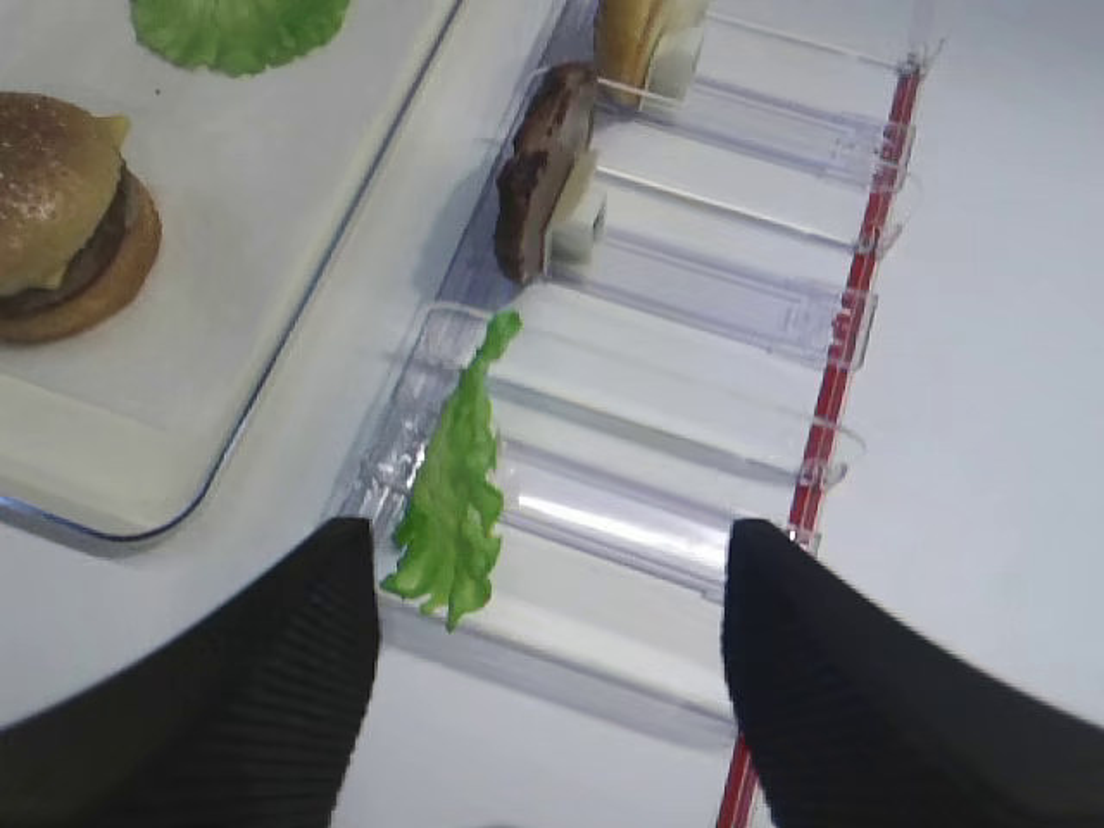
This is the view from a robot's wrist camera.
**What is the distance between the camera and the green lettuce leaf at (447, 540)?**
around 28.2 cm

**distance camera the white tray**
around 35.0 cm

